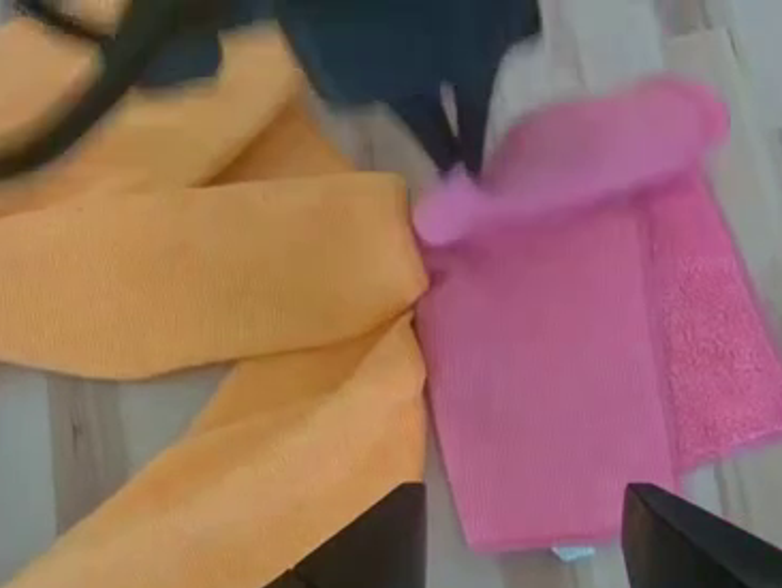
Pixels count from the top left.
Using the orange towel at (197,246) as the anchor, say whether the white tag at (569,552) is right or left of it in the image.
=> Right
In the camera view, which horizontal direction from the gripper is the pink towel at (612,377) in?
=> Right
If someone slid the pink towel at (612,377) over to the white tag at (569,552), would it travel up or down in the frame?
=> Down
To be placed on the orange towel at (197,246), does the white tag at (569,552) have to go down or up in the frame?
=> Up
